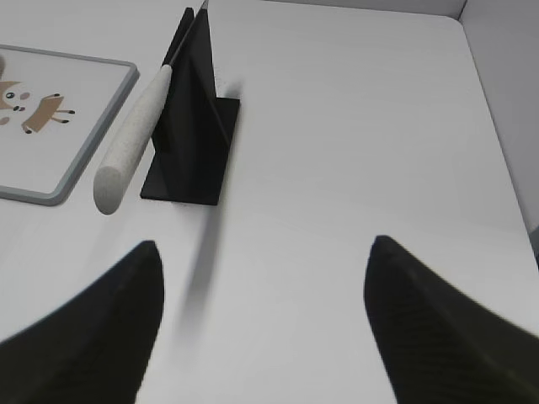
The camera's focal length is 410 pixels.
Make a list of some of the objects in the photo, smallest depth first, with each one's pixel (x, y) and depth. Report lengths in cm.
1. white cylindrical roll: [125, 153], 26.0 cm
2. black metal bookend: [192, 137], 40.7 cm
3. white tray: [56, 108], 48.8 cm

